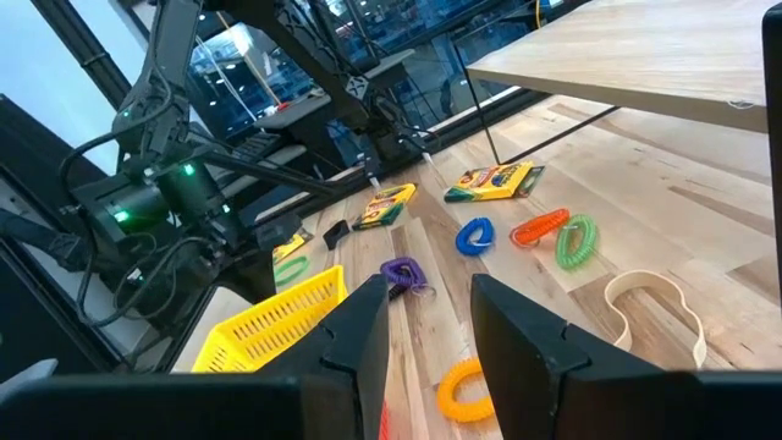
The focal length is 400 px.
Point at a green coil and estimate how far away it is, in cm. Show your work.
Location: (574, 258)
Edge pixels: (556, 242), (595, 242)
Size in the image = 595 - 556 = 39 px
Actual size ≈ 3.2 cm
Depth = focal length * actual size / size in the image = 400 * 3.2 / 39 = 32.8 cm
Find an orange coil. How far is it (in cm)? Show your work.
Location: (528, 232)
Edge pixels: (511, 241), (568, 212)
Size in the image = sqrt((568 - 511)^2 + (241 - 212)^2) = 64 px
Actual size ≈ 5.9 cm
Depth = focal length * actual size / size in the image = 400 * 5.9 / 64 = 36.9 cm
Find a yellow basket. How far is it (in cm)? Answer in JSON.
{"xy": [248, 340], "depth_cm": 40.4}
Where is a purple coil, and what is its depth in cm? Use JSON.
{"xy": [403, 273], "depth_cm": 42.0}
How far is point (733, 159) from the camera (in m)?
0.348
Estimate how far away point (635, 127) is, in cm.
47.6
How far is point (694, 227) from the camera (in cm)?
30.3
